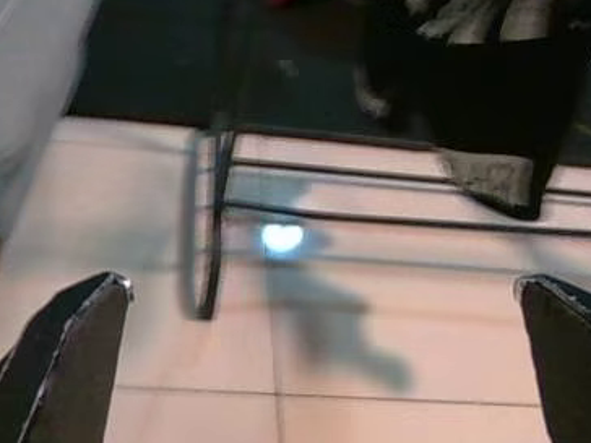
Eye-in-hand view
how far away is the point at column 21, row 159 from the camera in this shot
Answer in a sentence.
The photo places the point at column 21, row 159 at a depth of 0.860 m.
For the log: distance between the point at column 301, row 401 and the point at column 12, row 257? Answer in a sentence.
Going straight from the point at column 301, row 401 to the point at column 12, row 257 covers 0.511 m.
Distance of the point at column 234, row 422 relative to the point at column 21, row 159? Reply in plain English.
Straight-line distance, the point at column 21, row 159 to the point at column 234, row 422: 0.469 m.
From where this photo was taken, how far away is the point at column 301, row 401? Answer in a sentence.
The camera sees the point at column 301, row 401 at a depth of 0.992 m.
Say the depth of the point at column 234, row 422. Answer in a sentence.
The photo places the point at column 234, row 422 at a depth of 0.943 m.
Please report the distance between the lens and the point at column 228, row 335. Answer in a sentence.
From where the picture was taken, the point at column 228, row 335 is about 1.040 m away.
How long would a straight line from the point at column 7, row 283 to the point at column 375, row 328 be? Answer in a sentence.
The segment joining the point at column 7, row 283 and the point at column 375, row 328 has a length of 0.599 m.
